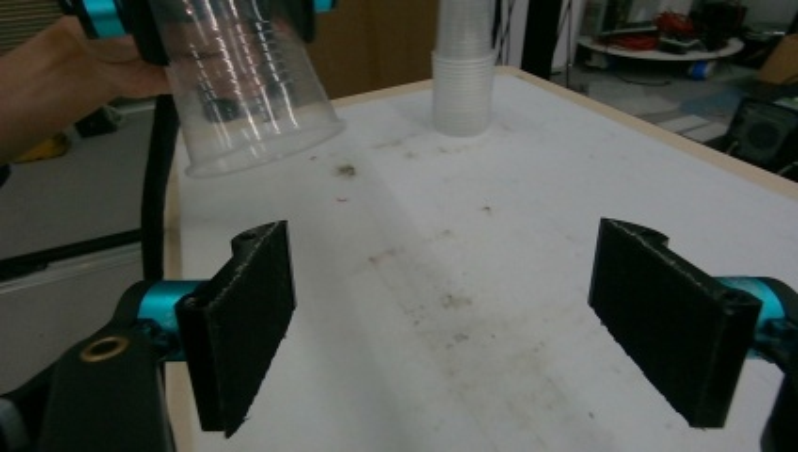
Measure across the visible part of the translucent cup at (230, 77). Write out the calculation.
Actual size ≈ 4.9 cm
Edges: (173, 90), (309, 60)
Size in the image = √((309 − 173)² + (90 − 60)²) = 139 px
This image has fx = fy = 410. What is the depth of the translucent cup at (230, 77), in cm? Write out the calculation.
Depth = focal length × actual size ÷ size in the image = 410 × 4.9 ÷ 139 = 14.5 cm
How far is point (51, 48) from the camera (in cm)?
26.2
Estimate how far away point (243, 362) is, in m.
0.074
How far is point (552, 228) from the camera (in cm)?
34.3
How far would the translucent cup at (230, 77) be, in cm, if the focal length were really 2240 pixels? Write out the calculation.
Depth = focal length × actual size ÷ size in the image = 2240 × 4.9 ÷ 139 = 79.0 cm
